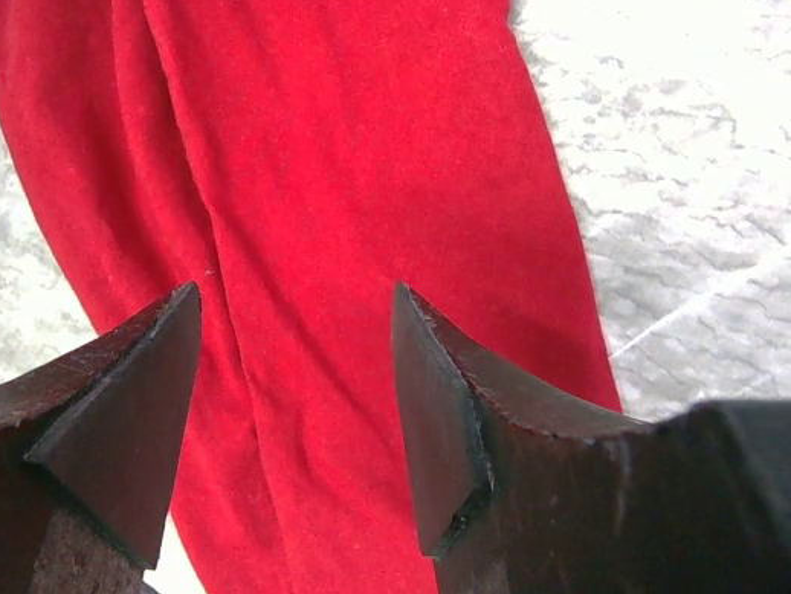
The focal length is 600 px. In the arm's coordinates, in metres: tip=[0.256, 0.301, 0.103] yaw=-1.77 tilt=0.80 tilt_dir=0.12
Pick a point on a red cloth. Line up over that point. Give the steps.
Red cloth: pixel (260, 80)
Spot straight below the gripper: (368, 248)
Offset right in the image ≈ -0.041 m
Offset up in the image ≈ 0.063 m
Image right, in the arm's axes = (cos(yaw), sin(yaw)) = (cos(-1.77), sin(-1.77)) = (-0.198, -0.980)
Image up, in the arm's axes = (-sin(yaw), cos(yaw)) = (0.980, -0.198)
Move = offset right × image right + offset up × image up = -0.041 × (-0.198, -0.980) + 0.063 × (0.980, -0.198) = (0.070, 0.028) m
New position = tip + move = (0.256, 0.301) + (0.070, 0.028) = (0.326, 0.329) m
Length of the move = √(0.070² + 0.028²) = 0.075 m
Already lined up (within 0.02 m)? 0.075 ≥ 0.02, so no
